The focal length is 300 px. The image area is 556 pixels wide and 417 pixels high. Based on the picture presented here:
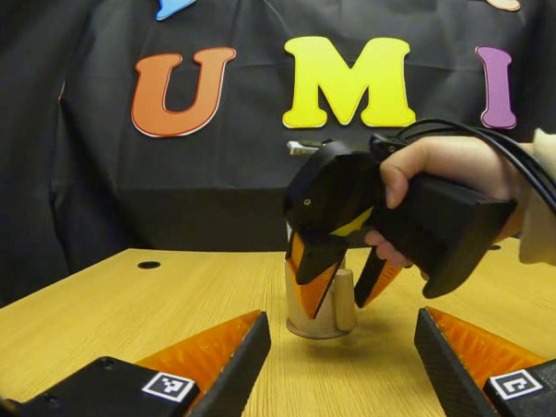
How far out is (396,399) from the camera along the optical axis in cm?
18.1

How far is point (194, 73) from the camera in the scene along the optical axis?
689 mm

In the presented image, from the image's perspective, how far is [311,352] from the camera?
27.4 cm

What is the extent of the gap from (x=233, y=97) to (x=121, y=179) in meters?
0.379

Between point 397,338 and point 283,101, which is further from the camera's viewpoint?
point 283,101

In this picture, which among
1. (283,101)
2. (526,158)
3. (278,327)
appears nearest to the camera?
(526,158)

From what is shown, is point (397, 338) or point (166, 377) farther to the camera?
point (397, 338)

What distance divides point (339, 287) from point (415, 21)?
2.908ft

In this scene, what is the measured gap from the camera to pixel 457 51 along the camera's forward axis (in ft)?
2.098

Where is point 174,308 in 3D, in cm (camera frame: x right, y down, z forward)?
(-15.5, 16.1, 38.7)

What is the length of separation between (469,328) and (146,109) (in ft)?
2.701

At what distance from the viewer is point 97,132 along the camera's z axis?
2.231 ft

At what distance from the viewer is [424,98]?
0.662 m

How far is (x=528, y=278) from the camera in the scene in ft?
1.160

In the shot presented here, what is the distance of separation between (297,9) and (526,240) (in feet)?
2.823

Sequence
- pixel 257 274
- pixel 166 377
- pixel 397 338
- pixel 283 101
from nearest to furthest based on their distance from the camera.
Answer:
pixel 166 377, pixel 397 338, pixel 257 274, pixel 283 101

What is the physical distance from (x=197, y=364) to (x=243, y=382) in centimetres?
2.3

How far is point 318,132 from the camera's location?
2.250 ft

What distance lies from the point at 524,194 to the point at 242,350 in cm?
18.9

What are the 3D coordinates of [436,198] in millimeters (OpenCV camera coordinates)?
(96, -6, 160)

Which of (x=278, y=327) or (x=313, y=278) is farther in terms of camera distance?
(x=278, y=327)

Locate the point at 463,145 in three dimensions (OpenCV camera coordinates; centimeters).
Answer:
(12.1, -4.8, 16.3)

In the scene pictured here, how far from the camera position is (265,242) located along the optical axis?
0.713m
